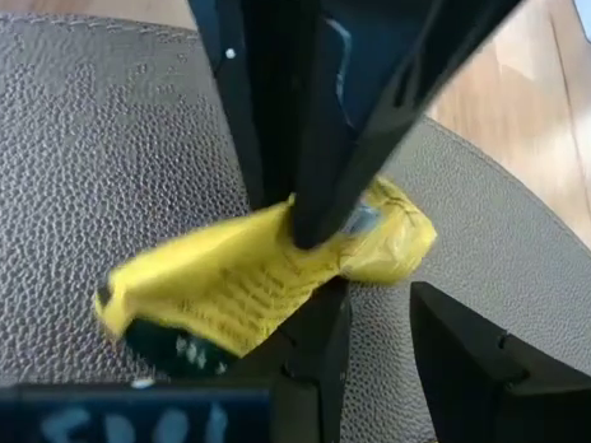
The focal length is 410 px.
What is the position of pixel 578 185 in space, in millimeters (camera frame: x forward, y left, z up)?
(157, -117, 15)

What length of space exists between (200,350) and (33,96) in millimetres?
67

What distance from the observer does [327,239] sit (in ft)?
0.32

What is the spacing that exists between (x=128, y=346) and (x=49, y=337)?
0.01 m

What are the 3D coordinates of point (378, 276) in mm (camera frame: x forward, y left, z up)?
(102, -21, -14)

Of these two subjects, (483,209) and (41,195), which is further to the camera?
(483,209)

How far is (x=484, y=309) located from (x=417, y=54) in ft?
0.27

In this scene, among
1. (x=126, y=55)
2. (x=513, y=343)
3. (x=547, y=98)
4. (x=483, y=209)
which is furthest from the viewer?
(x=547, y=98)

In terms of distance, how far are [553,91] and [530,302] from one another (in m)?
0.11

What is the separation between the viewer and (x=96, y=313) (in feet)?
0.27

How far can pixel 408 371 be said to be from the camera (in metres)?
0.10

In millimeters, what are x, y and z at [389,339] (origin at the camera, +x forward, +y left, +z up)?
(101, -24, -30)

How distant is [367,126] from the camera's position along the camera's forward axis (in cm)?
7.5

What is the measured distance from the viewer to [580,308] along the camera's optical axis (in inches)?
5.17

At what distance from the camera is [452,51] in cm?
6.1

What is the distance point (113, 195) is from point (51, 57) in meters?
0.04

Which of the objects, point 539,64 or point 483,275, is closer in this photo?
point 483,275

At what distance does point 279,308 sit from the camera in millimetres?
97

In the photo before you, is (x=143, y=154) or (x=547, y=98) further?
(x=547, y=98)

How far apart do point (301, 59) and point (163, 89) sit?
0.04 metres

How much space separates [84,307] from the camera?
0.08 m

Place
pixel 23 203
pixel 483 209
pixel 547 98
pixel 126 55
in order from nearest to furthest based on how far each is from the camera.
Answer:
pixel 23 203 < pixel 126 55 < pixel 483 209 < pixel 547 98

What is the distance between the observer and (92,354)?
3.17 inches
